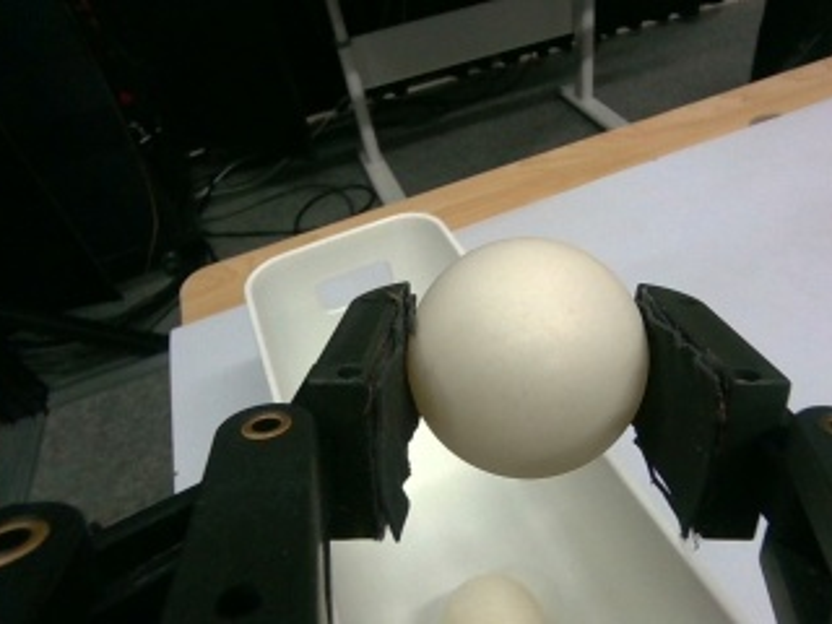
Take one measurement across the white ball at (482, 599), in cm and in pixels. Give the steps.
Physical size: about 3.4 cm
Endpoints: (451, 599), (534, 599)
Apparent size = 534 - 451 = 83 px
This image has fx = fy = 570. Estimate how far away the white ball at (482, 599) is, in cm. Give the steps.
Depth = focal length * physical size / apparent size = 570 * 3.4 / 83 = 23.3 cm
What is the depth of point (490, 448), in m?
0.09
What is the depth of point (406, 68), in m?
1.70
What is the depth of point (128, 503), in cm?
104.5
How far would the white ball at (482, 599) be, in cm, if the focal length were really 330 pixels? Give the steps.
Depth = focal length * physical size / apparent size = 330 * 3.4 / 83 = 13.5 cm
